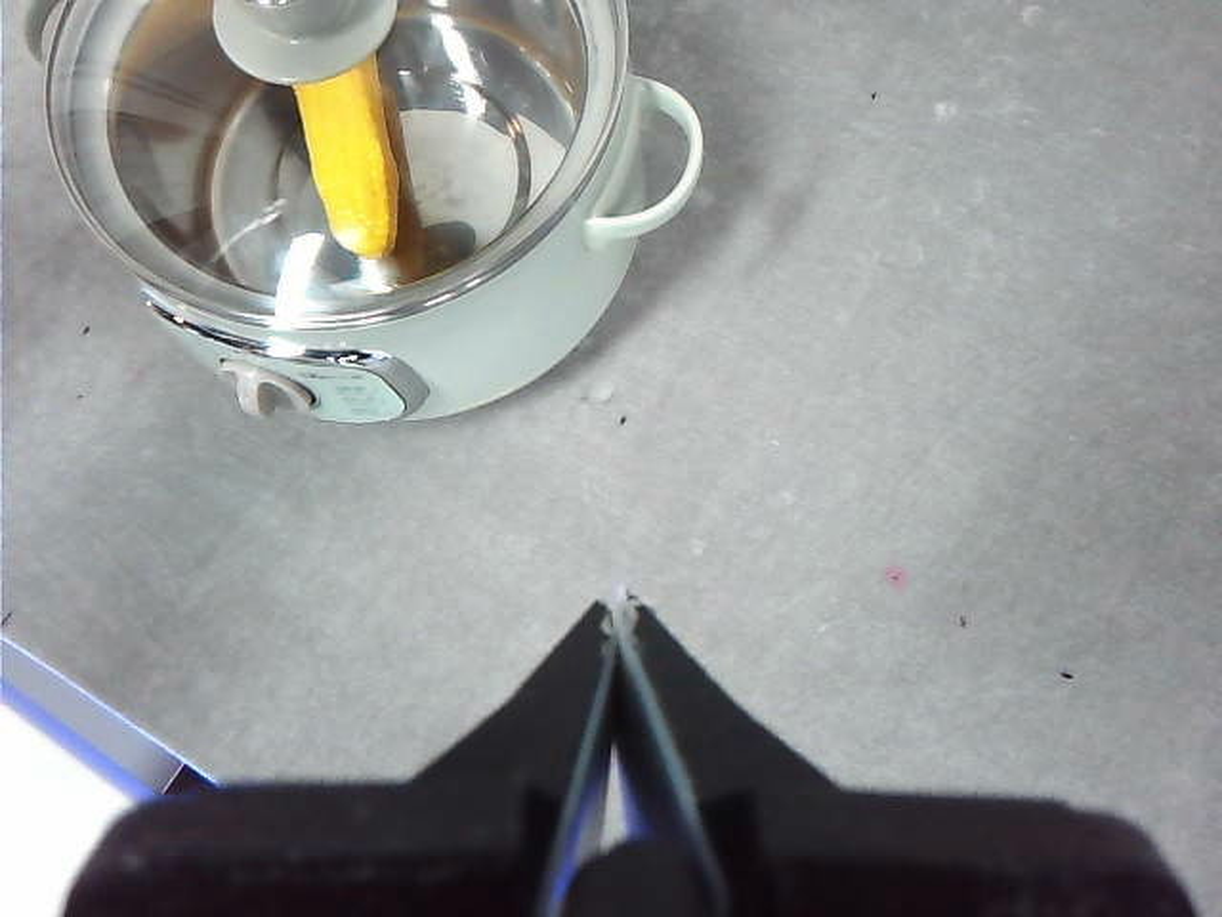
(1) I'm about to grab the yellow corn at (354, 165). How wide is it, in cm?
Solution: 3.5 centimeters.
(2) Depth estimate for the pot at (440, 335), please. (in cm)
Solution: 34.7 centimeters.
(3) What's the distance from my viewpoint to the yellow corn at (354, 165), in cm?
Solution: 35.9 centimeters.
